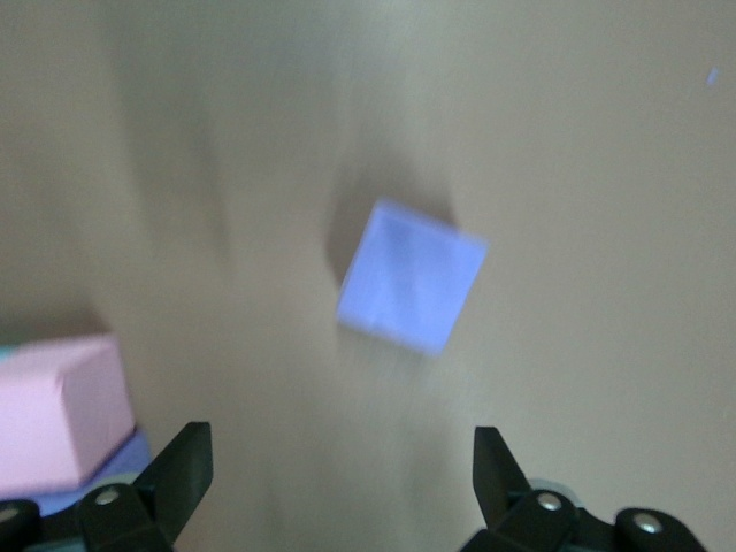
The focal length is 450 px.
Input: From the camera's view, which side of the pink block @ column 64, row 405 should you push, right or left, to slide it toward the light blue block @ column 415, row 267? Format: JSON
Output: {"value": "left"}
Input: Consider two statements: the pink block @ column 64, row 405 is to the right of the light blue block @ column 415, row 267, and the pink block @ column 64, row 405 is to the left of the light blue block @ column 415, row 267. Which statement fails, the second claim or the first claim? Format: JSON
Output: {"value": "the first claim"}
